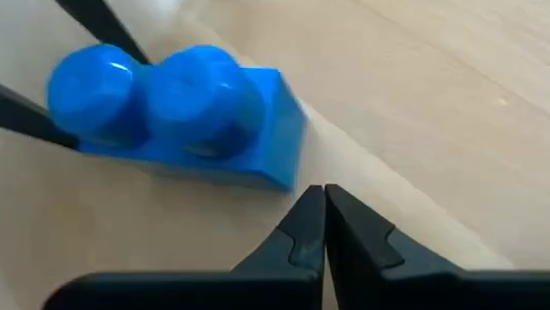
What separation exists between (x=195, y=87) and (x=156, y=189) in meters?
0.076

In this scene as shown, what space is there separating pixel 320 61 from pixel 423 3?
0.149ft

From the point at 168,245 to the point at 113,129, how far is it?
0.203ft

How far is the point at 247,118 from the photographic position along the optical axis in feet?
0.280

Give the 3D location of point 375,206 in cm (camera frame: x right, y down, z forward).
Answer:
(3.4, 1.7, 11.5)

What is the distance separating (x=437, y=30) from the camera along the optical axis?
0.401ft

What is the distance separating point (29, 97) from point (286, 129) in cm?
14.6

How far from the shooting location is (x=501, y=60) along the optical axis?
0.371ft

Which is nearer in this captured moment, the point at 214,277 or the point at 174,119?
the point at 214,277

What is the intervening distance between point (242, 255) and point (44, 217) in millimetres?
95

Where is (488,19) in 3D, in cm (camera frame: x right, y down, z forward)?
(7.9, -5.0, 11.8)

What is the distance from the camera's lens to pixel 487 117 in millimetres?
110

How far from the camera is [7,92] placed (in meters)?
0.118

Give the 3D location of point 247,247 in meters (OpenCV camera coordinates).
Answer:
(-0.010, 0.033, 0.125)

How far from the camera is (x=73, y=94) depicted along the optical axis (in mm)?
87

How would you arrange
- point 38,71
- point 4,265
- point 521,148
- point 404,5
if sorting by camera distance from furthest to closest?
point 38,71, point 4,265, point 404,5, point 521,148

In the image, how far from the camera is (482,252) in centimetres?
10.2

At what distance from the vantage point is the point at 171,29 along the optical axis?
6.30 inches

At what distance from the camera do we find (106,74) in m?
0.086

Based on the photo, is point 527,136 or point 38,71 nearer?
point 527,136

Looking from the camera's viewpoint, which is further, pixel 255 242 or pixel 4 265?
pixel 4 265

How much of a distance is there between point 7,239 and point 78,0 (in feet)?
0.367

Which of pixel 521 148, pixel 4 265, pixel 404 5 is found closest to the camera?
pixel 521 148
